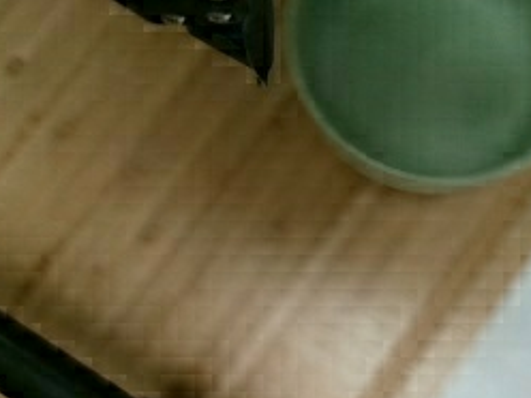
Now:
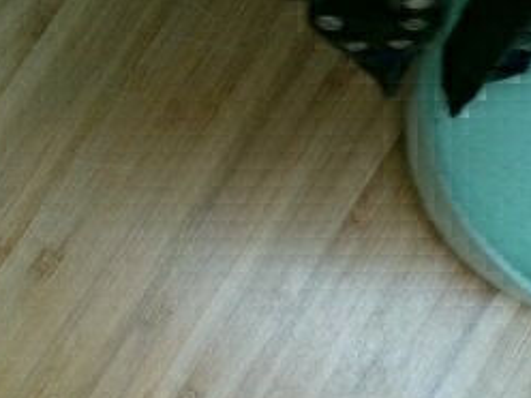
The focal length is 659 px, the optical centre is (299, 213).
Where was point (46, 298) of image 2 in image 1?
[63, 154]
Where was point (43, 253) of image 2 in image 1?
[64, 124]
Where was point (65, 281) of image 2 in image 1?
[77, 144]
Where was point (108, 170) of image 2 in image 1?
[112, 72]
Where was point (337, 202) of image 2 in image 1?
[266, 106]
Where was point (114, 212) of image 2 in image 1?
[114, 101]
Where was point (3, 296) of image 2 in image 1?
[34, 150]
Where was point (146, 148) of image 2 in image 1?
[140, 59]
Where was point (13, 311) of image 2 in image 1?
[41, 161]
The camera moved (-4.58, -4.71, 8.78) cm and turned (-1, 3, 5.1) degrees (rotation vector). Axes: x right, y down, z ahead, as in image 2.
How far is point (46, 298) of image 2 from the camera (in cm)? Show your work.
Same point in image 1: (63, 154)
Lens distortion: small
Corrected for the turn = (63, 154) rotated by (1, -3, -5.1) degrees = (18, 164)
Parallax in y = 164 - 298 = -134 px
Pixels from centre = 164 - 213 = -49 px
Depth = (focal length · move down - pixels from centre · move ahead) / parallax = (659 · (-4.71) - (-49) · 8.78) / (-134) = (-3103.89 - (-430.22)) / (-134) = -2673.67 / (-134) = 20.0 cm
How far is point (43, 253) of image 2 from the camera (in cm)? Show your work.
Same point in image 1: (64, 124)
Lens distortion: small
Corrected for the turn = (64, 124) rotated by (1, -3, -5.1) degrees = (16, 134)
Parallax in y = 134 - 253 = -119 px
Pixels from centre = 134 - 213 = -79 px
Depth = (focal length · move down - pixels from centre · move ahead) / parallax = (659 · (-4.71) - (-79) · 8.78) / (-119) = (-3103.89 - (-693.62)) / (-119) = -2410.27 / (-119) = 20.3 cm
